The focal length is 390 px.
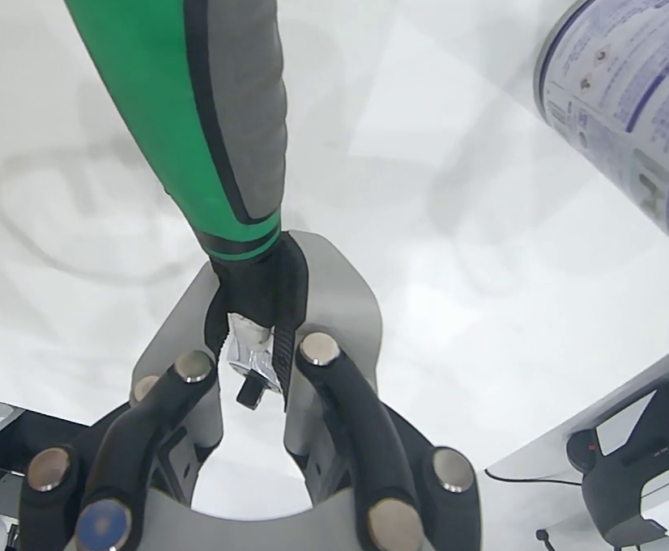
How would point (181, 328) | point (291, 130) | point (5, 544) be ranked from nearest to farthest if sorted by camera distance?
1. point (181, 328)
2. point (291, 130)
3. point (5, 544)

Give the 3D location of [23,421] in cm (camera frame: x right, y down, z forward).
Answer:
(-48.5, 23.8, 55.6)

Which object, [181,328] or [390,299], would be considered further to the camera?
[390,299]

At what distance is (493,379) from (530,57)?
0.504ft

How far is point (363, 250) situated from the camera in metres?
0.159

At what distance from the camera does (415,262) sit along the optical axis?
16.2cm

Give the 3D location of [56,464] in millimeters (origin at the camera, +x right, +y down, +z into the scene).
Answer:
(-50, 35, 66)

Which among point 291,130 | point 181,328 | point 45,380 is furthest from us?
point 45,380

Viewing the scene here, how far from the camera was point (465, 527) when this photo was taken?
6.9 cm

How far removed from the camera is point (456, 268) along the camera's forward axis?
164 mm

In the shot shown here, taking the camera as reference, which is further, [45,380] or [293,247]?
[45,380]

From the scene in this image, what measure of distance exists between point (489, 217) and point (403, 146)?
1.69 inches

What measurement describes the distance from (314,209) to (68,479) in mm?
107

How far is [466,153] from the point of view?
131mm

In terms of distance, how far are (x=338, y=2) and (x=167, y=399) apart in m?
0.107

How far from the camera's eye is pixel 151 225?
0.487ft

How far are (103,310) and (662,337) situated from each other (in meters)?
0.259

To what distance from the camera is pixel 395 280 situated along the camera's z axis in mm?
169

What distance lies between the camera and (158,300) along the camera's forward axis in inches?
6.99

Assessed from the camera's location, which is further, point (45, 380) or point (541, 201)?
point (45, 380)

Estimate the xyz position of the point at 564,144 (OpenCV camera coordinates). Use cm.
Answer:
(7.2, -4.0, 12.9)

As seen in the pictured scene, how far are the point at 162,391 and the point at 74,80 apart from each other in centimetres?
10.4

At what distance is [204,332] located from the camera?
9.4 centimetres
